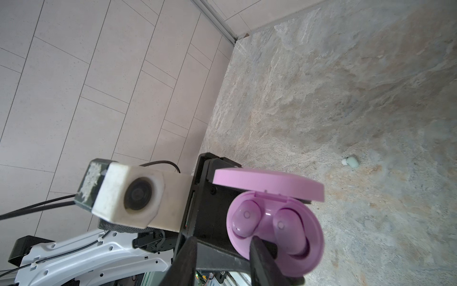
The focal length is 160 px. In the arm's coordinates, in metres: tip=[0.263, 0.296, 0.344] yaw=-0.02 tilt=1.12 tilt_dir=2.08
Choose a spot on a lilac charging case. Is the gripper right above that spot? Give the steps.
Lilac charging case: pixel (274, 235)
Spot straight below the gripper: (237, 244)
Offset right in the image ≈ 0.026 m
Offset up in the image ≈ 0.006 m
Image right, in the arm's axes = (cos(yaw), sin(yaw)) = (cos(-0.02), sin(-0.02)) = (1.000, -0.020)
Image up, in the arm's axes = (-sin(yaw), cos(yaw)) = (0.020, 1.000)
Move = offset right * image right + offset up * image up = 0.026 * (1.000, -0.020) + 0.006 * (0.020, 1.000) = (0.026, 0.005) m
Goal = tip + move = (0.263, 0.296) + (0.026, 0.005) = (0.289, 0.301) m
Distance to move = sqrt(0.026^2 + 0.005^2) = 0.026 m
Lined up (within 0.02 m)? 0.026 >= 0.02, so no
